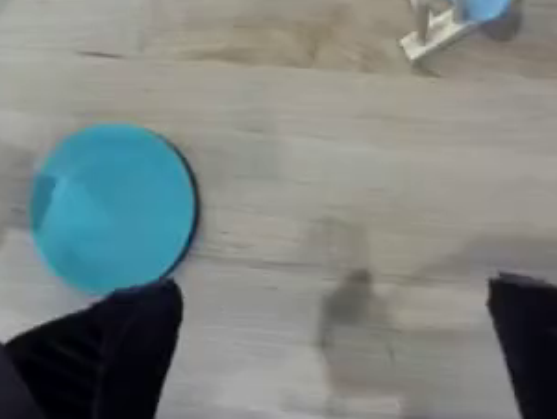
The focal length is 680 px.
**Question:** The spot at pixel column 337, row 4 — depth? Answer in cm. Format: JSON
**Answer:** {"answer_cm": 45.8}

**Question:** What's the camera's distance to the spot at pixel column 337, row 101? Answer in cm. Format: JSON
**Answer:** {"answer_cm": 45.1}

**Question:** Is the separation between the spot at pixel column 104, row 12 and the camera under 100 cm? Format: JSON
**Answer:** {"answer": true}

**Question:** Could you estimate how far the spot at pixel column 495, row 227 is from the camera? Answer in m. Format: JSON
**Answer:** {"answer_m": 0.423}

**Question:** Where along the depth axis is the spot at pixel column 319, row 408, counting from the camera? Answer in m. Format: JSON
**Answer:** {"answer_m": 0.431}

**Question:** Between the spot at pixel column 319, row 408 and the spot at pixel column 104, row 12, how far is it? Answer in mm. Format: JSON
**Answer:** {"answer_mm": 308}

